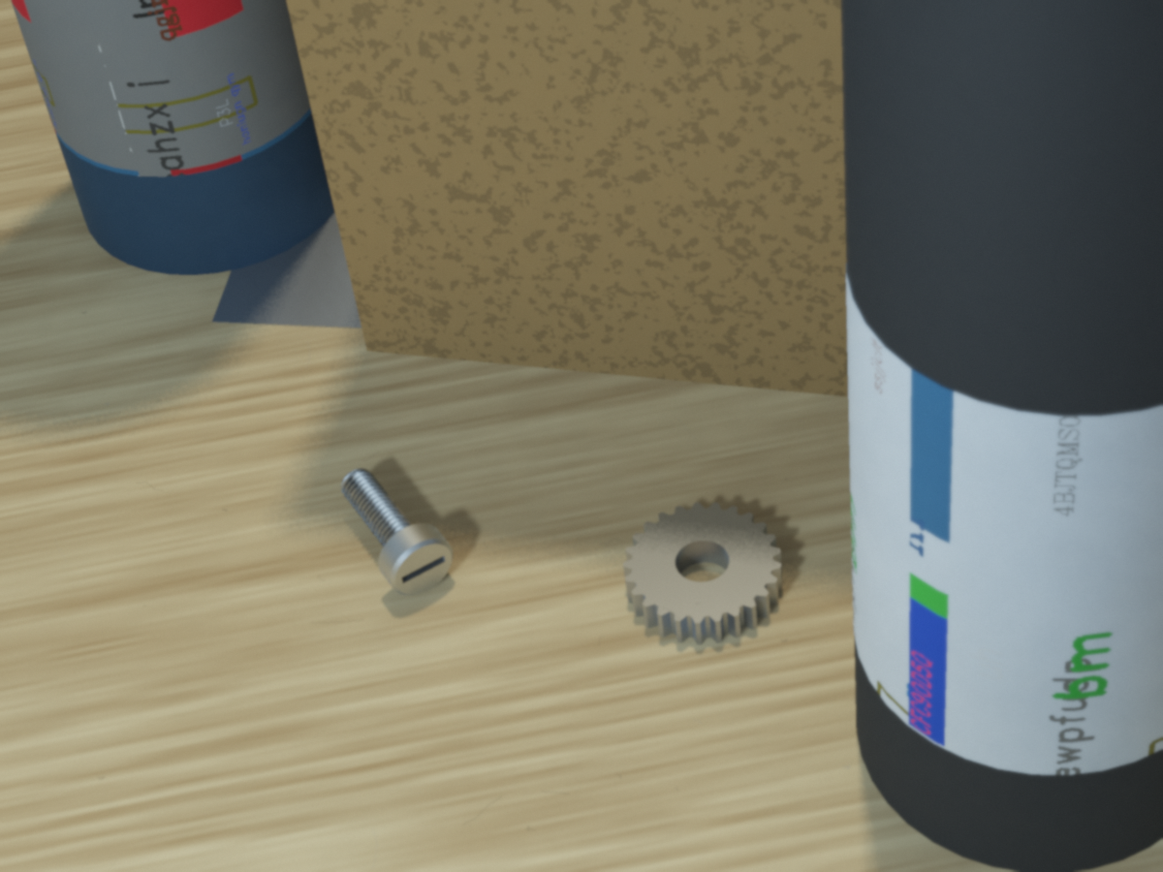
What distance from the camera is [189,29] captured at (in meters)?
0.656

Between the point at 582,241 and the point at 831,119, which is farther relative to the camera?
the point at 582,241

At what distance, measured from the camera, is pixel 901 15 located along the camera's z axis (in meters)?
0.392

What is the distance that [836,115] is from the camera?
0.585 metres

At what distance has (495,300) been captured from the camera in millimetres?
662

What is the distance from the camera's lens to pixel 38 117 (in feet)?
2.573

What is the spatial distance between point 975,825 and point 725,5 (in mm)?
205

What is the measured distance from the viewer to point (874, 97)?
1.347 ft

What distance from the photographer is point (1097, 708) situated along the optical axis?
1.636ft

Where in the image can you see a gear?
(705, 600)

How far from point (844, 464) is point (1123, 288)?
0.768 ft

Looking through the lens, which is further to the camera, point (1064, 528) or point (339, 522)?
point (339, 522)

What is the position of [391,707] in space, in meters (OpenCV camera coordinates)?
(-0.049, 0.070, 0.597)

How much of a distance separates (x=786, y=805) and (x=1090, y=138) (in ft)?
0.754

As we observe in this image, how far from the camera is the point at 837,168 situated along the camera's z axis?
597 millimetres

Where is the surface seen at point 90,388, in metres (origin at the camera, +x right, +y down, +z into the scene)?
(-0.146, -0.014, 0.691)

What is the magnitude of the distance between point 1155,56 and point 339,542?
32.1cm

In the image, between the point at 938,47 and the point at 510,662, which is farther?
the point at 510,662
